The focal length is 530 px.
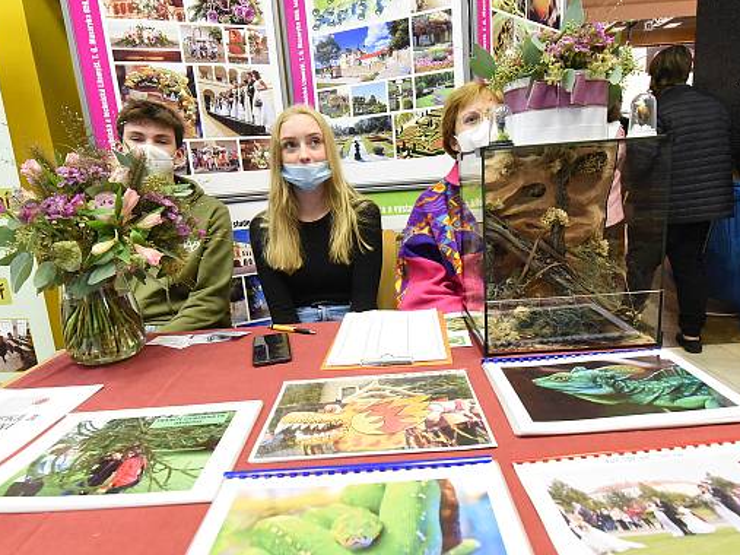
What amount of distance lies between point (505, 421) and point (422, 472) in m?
0.20

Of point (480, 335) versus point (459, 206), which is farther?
point (459, 206)

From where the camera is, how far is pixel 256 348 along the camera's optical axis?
47.4 inches

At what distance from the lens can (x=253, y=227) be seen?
213 centimetres

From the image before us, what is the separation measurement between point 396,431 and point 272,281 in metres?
1.30

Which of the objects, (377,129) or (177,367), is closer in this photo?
(177,367)

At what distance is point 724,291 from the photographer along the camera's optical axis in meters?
3.58

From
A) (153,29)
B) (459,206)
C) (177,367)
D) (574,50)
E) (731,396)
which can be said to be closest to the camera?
(731,396)

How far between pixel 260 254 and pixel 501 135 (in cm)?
119

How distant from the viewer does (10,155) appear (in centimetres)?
232

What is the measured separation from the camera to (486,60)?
3.58 feet

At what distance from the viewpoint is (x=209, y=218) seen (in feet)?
6.95

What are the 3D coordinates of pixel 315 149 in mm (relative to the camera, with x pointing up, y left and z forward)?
(461, 194, 1942)

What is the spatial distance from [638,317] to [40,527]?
107cm

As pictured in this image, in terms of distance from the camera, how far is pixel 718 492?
0.58 metres

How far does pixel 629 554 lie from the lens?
0.50 metres

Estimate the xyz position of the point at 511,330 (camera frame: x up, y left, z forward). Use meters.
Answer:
(-0.11, -0.30, 1.10)

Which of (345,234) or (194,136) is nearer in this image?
(345,234)

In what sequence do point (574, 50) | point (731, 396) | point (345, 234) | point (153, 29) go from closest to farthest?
point (731, 396), point (574, 50), point (345, 234), point (153, 29)

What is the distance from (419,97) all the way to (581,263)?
4.90 feet

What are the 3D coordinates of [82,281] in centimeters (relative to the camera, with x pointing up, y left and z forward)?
(-1, 62, 117)

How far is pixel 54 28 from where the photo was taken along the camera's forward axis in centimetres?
265

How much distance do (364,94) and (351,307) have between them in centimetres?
104
